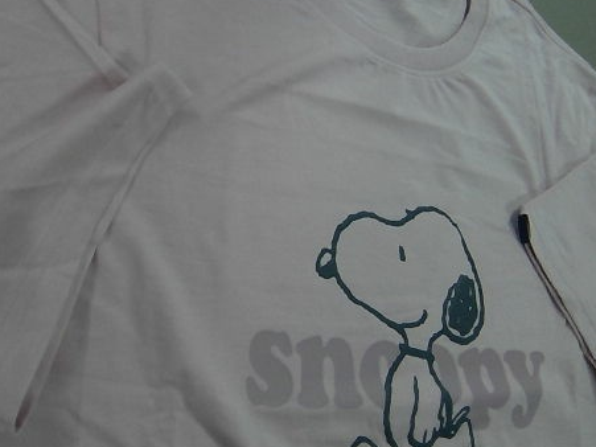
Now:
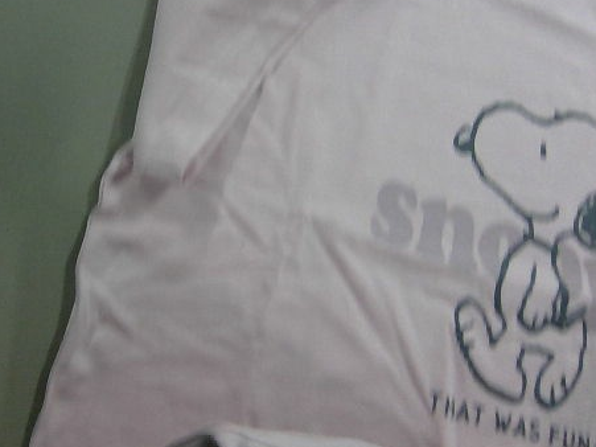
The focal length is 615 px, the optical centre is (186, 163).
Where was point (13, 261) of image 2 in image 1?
out of view
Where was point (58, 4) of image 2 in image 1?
out of view
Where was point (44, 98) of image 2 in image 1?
out of view
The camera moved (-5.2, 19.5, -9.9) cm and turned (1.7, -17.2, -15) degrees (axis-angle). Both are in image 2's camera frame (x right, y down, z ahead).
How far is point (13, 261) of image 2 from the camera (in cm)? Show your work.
Match in image 1: out of view, so can't triangulate
Depth ≈ 30.2 cm
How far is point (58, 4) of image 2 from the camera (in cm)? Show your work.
Match in image 1: out of view, so can't triangulate
Depth ≈ 32.8 cm
